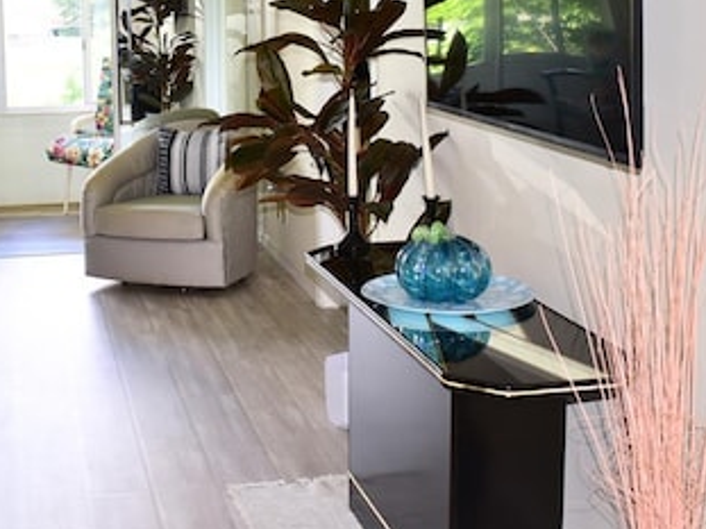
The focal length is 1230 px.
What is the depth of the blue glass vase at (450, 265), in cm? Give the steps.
Endpoints: (394, 272), (493, 272)
Real span ~ 23.9 cm
Span in the image = 493 - 394 = 99 px
Distance from the camera = focal length * real span / span in the image = 1230 * 23.9 / 99 = 296.9 cm
